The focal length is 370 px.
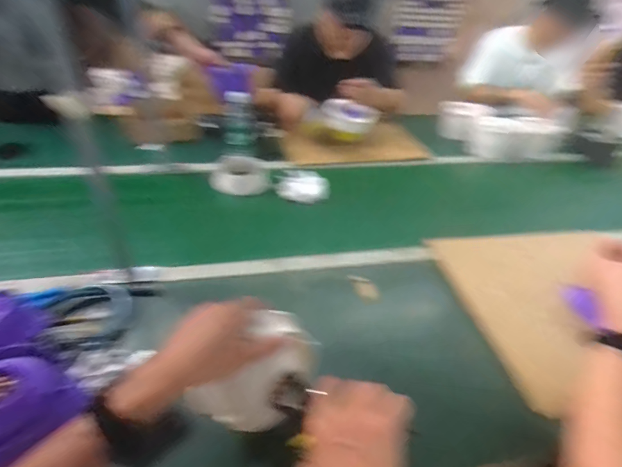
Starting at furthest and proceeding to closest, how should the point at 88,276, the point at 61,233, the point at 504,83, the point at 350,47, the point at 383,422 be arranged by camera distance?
1. the point at 504,83
2. the point at 350,47
3. the point at 61,233
4. the point at 88,276
5. the point at 383,422

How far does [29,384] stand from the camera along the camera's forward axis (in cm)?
43.7

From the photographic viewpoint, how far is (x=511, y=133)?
1.193 m

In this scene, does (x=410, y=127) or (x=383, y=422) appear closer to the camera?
(x=383, y=422)

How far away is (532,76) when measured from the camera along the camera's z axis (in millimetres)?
1537

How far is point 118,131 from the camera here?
4.400 ft

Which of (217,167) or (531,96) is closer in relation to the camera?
(217,167)

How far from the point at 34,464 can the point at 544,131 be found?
1.440m

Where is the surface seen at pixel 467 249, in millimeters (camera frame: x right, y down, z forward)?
(326, 34, 771)

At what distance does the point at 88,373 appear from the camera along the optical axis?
1.721 feet

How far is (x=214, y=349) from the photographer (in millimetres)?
368

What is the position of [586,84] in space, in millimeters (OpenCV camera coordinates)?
(1111, -599, 1492)

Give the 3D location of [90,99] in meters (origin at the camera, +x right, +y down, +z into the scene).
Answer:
(-1.393, -0.847, 2.333)

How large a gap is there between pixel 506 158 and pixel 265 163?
80.0cm

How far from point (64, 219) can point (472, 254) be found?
0.926 metres

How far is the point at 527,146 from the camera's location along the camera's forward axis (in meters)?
1.213

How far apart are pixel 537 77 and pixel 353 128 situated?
888mm

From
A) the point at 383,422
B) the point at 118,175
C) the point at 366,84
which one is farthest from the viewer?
the point at 366,84

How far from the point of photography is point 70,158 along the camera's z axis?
1.343m

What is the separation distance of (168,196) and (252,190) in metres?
0.228

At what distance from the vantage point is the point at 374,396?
13.73 inches

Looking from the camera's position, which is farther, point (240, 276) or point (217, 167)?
point (217, 167)

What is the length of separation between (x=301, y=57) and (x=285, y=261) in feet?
3.457
